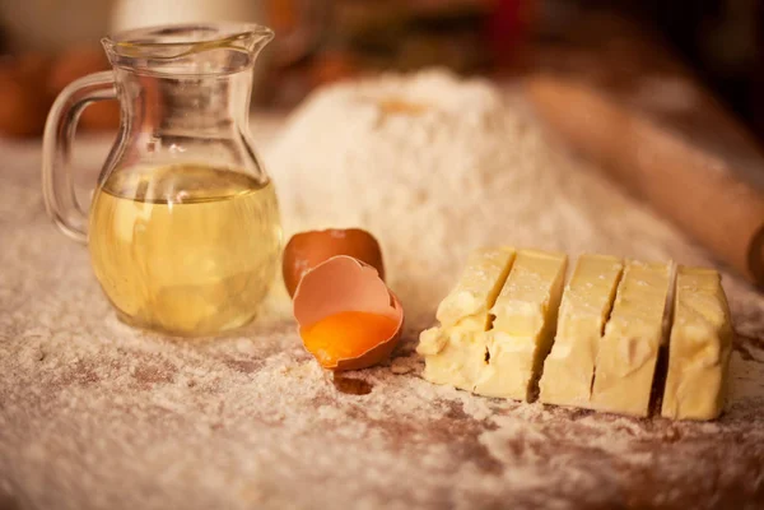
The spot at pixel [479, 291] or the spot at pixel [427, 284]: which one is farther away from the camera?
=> spot at pixel [427, 284]
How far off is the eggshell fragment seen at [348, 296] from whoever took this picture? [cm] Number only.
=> 50.9
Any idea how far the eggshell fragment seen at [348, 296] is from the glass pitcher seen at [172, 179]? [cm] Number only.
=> 8.8
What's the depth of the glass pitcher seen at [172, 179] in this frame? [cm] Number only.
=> 51.6
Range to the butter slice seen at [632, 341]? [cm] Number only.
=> 46.3
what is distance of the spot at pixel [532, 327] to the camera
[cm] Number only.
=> 47.5
